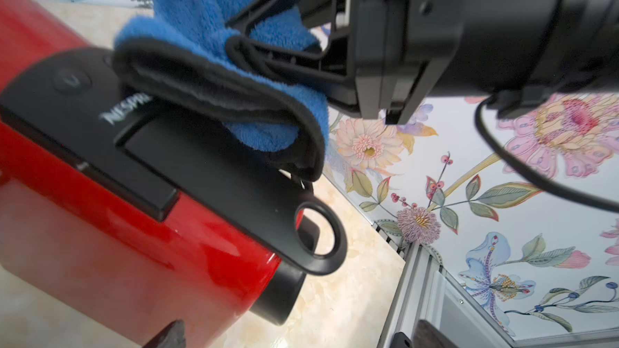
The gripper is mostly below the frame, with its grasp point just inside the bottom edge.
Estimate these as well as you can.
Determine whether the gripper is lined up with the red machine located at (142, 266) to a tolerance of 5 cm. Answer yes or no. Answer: no
